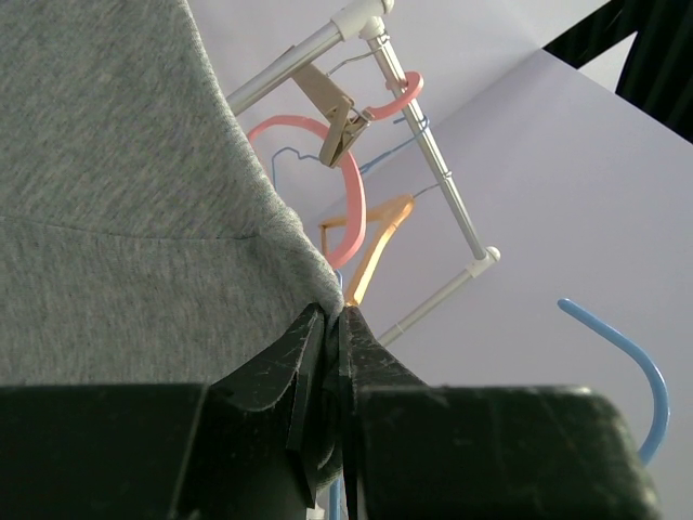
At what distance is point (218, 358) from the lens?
0.155 metres

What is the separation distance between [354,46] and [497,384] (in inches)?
23.35

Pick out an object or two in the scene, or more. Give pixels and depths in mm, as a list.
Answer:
- cloth (108, 195): 147 mm

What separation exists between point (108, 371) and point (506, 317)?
67.6cm

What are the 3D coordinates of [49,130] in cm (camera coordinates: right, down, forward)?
(-10.5, -4.8, 14.7)

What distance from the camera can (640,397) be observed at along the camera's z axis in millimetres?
610

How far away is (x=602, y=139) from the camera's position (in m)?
0.751

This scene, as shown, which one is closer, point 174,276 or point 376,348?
point 376,348

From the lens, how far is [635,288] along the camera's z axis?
0.657 metres

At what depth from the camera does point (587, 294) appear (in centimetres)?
68.2

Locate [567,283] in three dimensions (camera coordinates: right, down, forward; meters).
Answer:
(0.363, 0.029, 0.700)

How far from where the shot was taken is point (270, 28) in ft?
1.968

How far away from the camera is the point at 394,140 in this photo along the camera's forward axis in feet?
2.983

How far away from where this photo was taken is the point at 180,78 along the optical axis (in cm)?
14.8

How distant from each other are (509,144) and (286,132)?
429mm

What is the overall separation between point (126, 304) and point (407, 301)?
0.710 metres

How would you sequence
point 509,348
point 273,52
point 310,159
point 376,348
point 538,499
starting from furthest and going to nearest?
point 310,159 → point 509,348 → point 273,52 → point 376,348 → point 538,499

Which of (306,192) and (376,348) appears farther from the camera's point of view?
(306,192)
